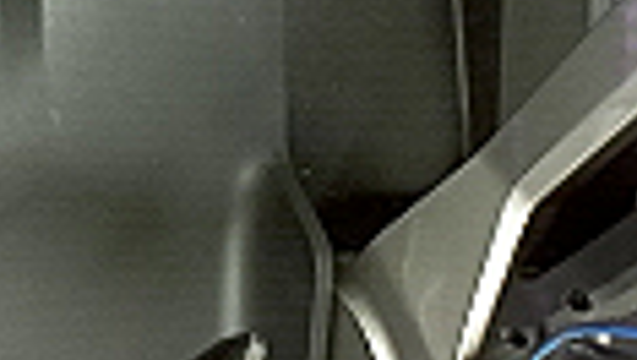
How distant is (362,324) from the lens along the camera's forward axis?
9.36 inches

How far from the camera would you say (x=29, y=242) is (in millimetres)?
210

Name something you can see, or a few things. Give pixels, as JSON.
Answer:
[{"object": "blue cable", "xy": [623, 335]}]

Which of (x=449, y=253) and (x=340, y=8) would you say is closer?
(x=449, y=253)

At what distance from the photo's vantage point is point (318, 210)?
0.33 meters

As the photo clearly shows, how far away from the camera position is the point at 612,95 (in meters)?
0.17

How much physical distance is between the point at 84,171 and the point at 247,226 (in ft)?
0.28

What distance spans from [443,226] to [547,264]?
1.86 inches

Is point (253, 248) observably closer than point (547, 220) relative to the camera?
No

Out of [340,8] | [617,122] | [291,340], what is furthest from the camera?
[340,8]

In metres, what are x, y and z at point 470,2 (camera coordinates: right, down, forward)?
(0.121, -0.141, 0.386)

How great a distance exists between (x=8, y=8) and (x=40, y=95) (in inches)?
1.46

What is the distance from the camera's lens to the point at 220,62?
0.25m

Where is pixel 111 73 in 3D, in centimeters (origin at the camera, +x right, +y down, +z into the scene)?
(-9.5, -4.9, 22.2)

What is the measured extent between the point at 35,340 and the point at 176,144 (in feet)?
0.35

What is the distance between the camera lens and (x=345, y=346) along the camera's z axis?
0.818 feet

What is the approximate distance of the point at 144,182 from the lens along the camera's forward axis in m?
0.23

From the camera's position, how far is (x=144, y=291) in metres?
0.24
